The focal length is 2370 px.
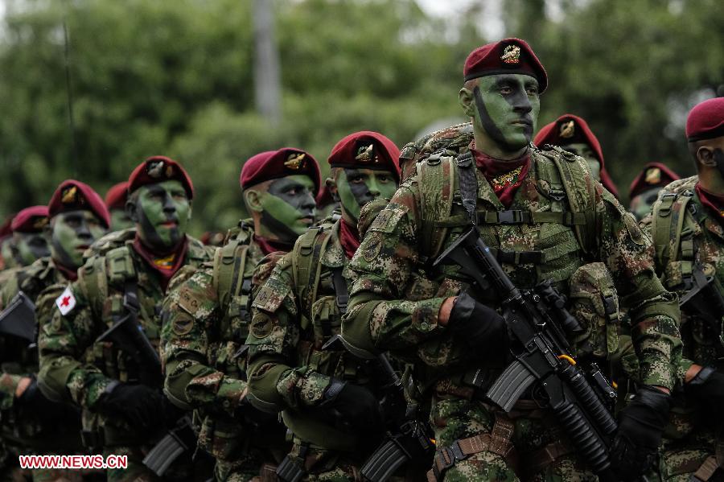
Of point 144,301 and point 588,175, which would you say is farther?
point 144,301

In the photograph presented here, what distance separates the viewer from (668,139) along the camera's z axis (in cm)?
3944

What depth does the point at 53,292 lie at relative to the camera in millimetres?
18734

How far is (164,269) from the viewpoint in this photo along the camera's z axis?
17156 millimetres

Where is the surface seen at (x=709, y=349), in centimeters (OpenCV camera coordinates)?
(197, 61, 1341)

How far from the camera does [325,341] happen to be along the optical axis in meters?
12.7

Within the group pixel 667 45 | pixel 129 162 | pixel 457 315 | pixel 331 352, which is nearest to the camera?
pixel 457 315

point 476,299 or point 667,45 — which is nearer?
point 476,299

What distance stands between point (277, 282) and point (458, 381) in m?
2.61

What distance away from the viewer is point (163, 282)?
17.2m

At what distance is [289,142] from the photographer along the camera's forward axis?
5134 cm

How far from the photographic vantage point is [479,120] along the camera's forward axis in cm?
1101

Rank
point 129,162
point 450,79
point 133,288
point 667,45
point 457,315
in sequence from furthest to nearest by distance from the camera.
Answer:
point 129,162 → point 450,79 → point 667,45 → point 133,288 → point 457,315

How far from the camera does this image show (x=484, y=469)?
10086 millimetres

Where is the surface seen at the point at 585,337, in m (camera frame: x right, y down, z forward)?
(0.98, 0.43, 10.47)

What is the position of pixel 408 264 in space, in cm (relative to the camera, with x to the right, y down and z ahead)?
(21, 11, 1074)

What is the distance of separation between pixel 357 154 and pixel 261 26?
4459 cm

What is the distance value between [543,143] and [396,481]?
14.2 feet

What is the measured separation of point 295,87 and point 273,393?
5985 cm

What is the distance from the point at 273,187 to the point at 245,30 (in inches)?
2243

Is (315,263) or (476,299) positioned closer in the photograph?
(476,299)

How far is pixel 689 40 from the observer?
129ft

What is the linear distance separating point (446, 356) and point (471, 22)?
37290mm
